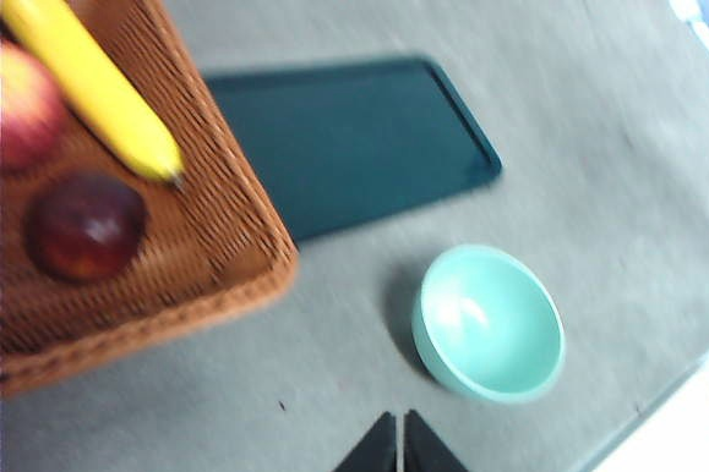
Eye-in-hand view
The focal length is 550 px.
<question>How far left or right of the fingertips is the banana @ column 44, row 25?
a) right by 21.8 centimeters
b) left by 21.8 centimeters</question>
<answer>b</answer>
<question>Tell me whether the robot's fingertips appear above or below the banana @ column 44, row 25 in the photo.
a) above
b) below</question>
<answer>b</answer>
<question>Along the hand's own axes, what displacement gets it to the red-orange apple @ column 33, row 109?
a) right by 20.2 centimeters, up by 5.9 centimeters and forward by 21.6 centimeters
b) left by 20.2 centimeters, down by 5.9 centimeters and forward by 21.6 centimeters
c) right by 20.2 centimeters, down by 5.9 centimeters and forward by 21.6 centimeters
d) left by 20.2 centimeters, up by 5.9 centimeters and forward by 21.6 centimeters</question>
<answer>d</answer>
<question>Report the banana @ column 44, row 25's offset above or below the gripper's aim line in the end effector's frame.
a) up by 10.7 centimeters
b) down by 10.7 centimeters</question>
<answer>a</answer>
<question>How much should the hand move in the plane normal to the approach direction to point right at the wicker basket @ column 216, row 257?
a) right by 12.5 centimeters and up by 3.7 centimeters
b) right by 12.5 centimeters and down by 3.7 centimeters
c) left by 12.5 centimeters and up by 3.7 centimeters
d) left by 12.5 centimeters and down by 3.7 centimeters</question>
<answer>d</answer>
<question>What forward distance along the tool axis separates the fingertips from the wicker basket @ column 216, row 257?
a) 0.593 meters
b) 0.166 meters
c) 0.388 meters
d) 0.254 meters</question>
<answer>d</answer>
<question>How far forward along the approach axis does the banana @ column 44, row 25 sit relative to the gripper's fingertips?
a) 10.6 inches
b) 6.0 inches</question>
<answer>a</answer>
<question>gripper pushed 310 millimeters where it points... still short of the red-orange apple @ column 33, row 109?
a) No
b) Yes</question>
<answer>a</answer>
